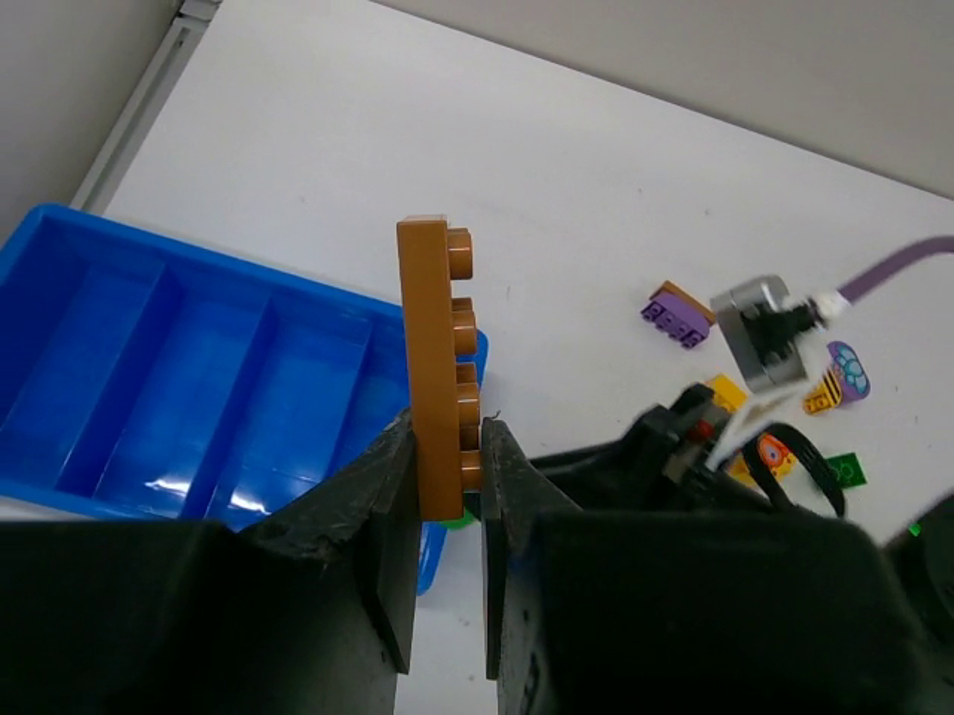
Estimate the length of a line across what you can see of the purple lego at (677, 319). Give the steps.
Physical size ≈ 6.1 cm
Edges: (651, 301), (704, 338)
Size in pixels = √((704 - 651)² + (338 - 301)²) = 65 px
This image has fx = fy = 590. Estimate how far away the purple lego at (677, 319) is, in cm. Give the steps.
Depth = focal length · physical size / size in pixels = 590 · 6.1 / 65 = 55.4 cm
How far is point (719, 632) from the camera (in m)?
0.031
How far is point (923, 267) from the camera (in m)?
0.699
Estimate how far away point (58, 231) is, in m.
0.428
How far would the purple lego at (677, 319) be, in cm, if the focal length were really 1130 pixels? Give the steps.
Depth = focal length · physical size / size in pixels = 1130 · 6.1 / 65 = 106.0 cm
